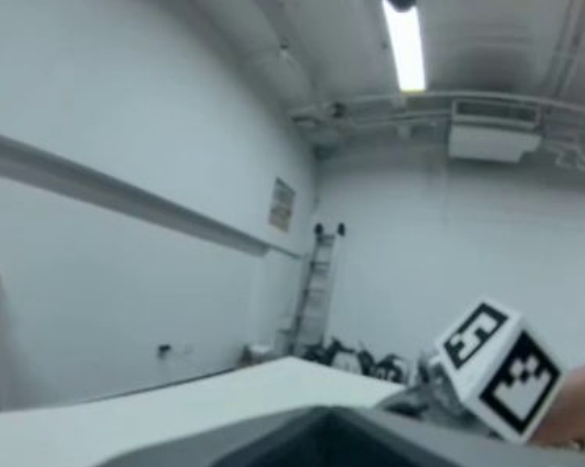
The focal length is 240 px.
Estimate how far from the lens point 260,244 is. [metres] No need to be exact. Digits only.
2.6
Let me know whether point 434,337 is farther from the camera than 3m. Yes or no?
no
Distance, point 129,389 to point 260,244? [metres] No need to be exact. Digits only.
1.8
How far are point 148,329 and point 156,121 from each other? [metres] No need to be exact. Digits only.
1.4
